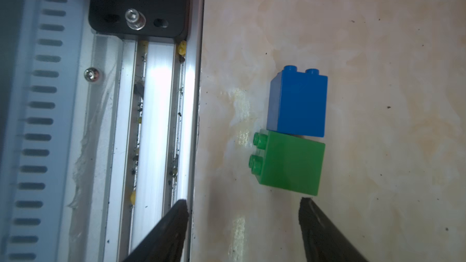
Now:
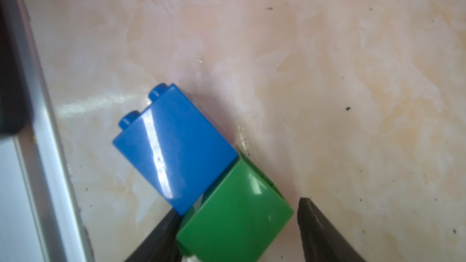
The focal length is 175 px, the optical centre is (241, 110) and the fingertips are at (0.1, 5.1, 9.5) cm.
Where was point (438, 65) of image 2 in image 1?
[464, 102]
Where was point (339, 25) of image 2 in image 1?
[397, 49]
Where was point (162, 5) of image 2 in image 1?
out of view
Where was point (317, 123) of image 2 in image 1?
[364, 109]
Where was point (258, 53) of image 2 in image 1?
[336, 47]
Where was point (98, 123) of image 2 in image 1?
[225, 55]
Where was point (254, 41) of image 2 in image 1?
[336, 39]
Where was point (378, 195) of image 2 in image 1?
[394, 177]
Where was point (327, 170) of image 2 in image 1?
[362, 144]
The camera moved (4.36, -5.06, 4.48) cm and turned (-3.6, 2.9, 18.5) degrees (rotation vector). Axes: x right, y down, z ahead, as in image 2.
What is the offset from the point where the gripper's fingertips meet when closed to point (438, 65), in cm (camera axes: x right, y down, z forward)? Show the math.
Same point in image 1: (464, 102)
Lens distortion: small
Corrected for the turn = (464, 102) rotated by (3.6, -2.9, -18.5) degrees = (431, 26)
Disparity in y = 26 - 65 = -39 px
Pixels from centre = 26 - 110 = -84 px
Depth = (focal length · move down - pixels from centre · move ahead) / disparity = (175 · (-5.06) - (-84) · 4.48) / (-39) = (-885.5 - (-376.32)) / (-39) = -509.18 / (-39) = 13.1 cm
Right of the camera ≈ 14.8 cm
Down from the camera ≈ -3.1 cm
Offset = (right, down, depth) - fingertips = (14.8, -3.1, 13.1) - (0.1, 5.1, 9.5) = (14.7, -8.2, 3.6) cm
Between the fingers? no
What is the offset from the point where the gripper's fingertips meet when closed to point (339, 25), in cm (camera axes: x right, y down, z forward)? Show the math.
Same point in image 1: (397, 49)
Lens distortion: small
Corrected for the turn = (397, 49) rotated by (3.6, -2.9, -18.5) degrees = (358, -6)
Disparity in y = -6 - 25 = -31 px
Pixels from centre = -6 - 110 = -116 px
Depth = (focal length · move down - pixels from centre · move ahead) / disparity = (175 · (-5.06) - (-116) · 4.48) / (-31) = (-885.5 - (-519.68)) / (-31) = -365.82 / (-31) = 11.8 cm
Right of the camera ≈ 6.6 cm
Down from the camera ≈ -5.3 cm
Offset = (right, down, depth) - fingertips = (6.6, -5.3, 11.8) - (0.1, 5.1, 9.5) = (6.5, -10.4, 2.3) cm
Between the fingers? no
